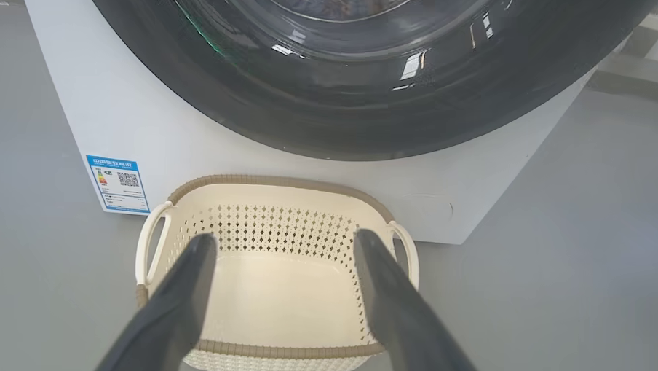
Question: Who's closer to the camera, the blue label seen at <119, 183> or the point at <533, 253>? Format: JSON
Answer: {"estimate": "blue label seen at <119, 183>"}

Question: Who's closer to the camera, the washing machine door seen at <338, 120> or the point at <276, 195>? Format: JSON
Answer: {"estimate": "washing machine door seen at <338, 120>"}

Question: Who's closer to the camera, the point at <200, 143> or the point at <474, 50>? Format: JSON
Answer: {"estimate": "point at <474, 50>"}

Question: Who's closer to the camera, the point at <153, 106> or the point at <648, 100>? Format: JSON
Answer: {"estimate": "point at <153, 106>"}

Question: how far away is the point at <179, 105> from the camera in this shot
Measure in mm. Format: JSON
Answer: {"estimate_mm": 381}

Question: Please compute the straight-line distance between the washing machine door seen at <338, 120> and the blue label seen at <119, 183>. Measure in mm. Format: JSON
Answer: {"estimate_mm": 322}

